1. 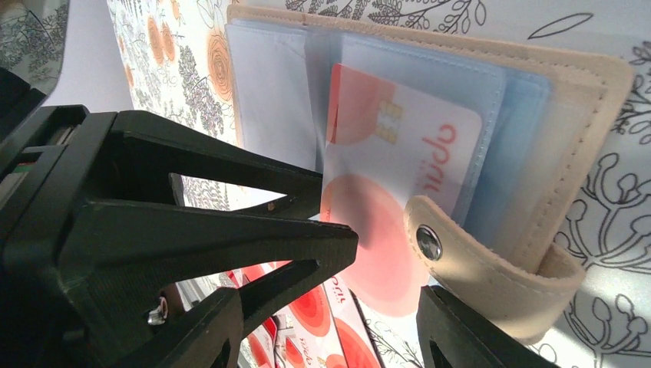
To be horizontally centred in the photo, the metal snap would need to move left.
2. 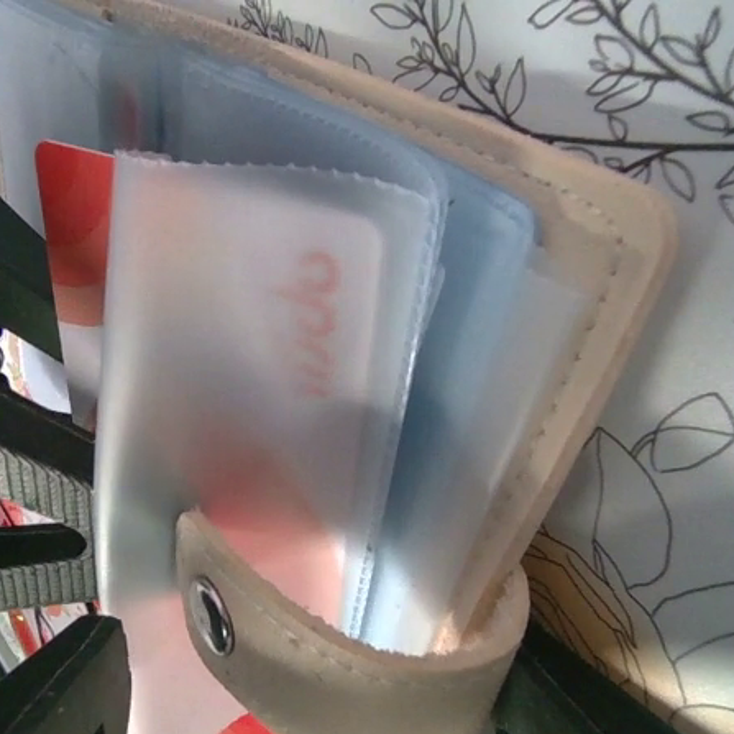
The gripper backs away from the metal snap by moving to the right.
